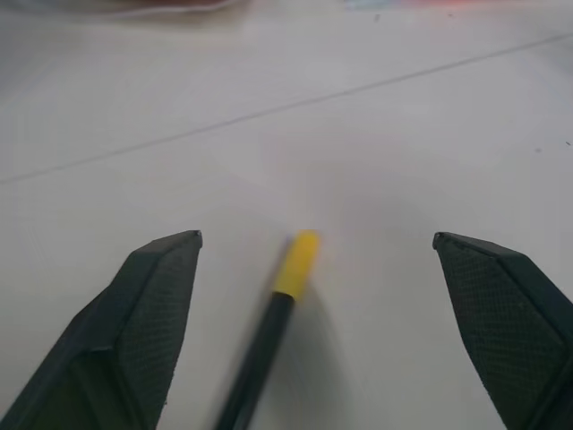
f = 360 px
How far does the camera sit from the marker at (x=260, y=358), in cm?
Close to 13.1cm.
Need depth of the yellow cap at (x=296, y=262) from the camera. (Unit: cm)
Around 15.7cm.
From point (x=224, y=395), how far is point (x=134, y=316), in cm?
Just about 7.7cm.
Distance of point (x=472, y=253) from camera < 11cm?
yep
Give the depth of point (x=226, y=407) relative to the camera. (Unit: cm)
About 12.0cm from the camera.
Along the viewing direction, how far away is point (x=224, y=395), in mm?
Close to 123mm.
